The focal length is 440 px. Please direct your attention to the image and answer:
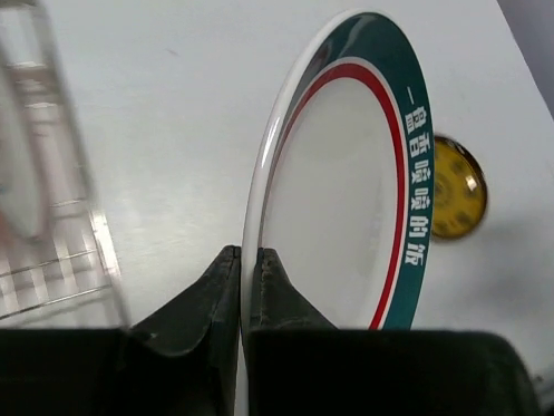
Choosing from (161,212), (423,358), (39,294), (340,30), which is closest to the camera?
(423,358)

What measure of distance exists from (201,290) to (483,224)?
0.60 meters

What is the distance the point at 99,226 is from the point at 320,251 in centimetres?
32.5

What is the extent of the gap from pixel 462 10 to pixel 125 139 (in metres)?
0.59

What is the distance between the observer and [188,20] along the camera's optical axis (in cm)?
56.2

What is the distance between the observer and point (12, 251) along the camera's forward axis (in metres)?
0.42

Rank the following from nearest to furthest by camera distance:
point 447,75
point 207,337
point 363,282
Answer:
point 207,337 → point 363,282 → point 447,75

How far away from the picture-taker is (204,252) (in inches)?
19.26

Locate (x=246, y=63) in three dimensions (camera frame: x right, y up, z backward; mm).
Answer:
(-40, 190, -572)

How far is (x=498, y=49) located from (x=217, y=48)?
480 millimetres

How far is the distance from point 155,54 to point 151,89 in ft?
0.16

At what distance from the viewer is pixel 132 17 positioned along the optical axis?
21.16 inches

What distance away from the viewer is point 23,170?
1.256ft

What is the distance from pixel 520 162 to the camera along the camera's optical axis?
2.222 ft

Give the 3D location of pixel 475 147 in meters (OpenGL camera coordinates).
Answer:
(0.295, 0.090, -0.656)

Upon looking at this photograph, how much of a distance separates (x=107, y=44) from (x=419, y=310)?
50.5 centimetres

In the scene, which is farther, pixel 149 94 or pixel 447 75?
pixel 447 75

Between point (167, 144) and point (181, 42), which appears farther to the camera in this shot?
point (181, 42)

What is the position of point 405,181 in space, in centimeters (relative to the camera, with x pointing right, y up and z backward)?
(8.0, 1.7, -27.4)

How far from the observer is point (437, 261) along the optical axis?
582mm

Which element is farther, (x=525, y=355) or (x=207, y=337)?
(x=525, y=355)

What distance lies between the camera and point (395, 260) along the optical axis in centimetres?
27.5

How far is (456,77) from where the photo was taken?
684 millimetres
